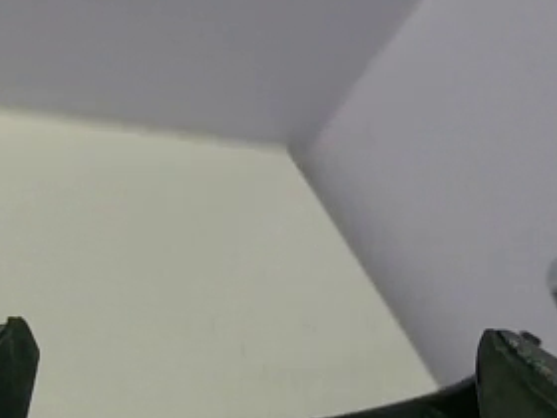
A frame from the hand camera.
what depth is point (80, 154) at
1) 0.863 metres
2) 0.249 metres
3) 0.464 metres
1) 0.863 metres
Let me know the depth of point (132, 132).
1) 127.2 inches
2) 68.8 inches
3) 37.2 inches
3) 37.2 inches
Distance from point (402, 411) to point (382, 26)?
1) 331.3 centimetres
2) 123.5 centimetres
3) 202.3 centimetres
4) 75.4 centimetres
4) 75.4 centimetres
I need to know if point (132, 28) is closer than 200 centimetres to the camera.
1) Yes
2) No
1) Yes
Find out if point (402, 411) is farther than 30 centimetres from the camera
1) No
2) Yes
2) Yes
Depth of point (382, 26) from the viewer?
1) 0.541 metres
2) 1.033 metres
2) 1.033 metres
